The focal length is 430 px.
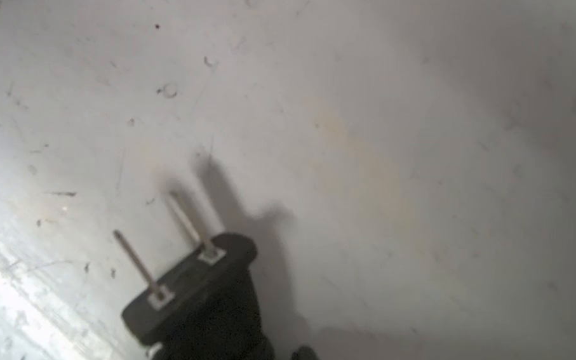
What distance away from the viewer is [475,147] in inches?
4.21

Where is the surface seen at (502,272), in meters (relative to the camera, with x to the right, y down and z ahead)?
(0.048, 0.019, 0.109)

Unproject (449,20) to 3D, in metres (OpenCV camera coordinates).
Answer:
(0.038, -0.036, 0.105)

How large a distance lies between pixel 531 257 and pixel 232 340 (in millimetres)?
71

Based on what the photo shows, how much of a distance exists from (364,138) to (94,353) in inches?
3.08

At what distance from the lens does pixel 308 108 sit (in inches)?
4.00

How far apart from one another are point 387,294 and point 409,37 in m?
0.057

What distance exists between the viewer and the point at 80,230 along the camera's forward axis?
97mm

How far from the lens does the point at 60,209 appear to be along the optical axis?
0.313 ft

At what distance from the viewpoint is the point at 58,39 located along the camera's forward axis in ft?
0.305

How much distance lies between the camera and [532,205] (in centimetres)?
10.9

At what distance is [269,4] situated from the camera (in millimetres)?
99

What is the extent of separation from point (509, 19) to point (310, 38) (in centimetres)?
4.8

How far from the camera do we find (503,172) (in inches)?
4.25

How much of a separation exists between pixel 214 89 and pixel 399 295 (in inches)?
2.44

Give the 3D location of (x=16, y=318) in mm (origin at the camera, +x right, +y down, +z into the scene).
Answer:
(-63, 30, 96)

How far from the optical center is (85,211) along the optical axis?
0.096m
